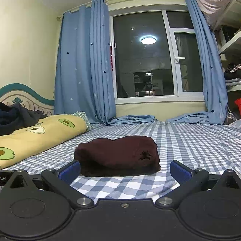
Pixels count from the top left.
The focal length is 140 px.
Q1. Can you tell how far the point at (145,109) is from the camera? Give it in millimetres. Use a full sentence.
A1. The depth of the point at (145,109) is 1718 mm.

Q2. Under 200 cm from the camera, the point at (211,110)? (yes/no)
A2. yes

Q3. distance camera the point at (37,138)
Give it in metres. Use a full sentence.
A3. Relative to the camera, the point at (37,138) sits at a depth of 0.695 m.

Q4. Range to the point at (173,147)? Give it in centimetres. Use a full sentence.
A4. The distance from the camera to the point at (173,147) is 63.3 cm.

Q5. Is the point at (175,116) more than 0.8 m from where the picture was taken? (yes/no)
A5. yes

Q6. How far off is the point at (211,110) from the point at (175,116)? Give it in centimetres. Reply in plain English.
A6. Straight-line distance, the point at (175,116) to the point at (211,110): 48.3 cm.

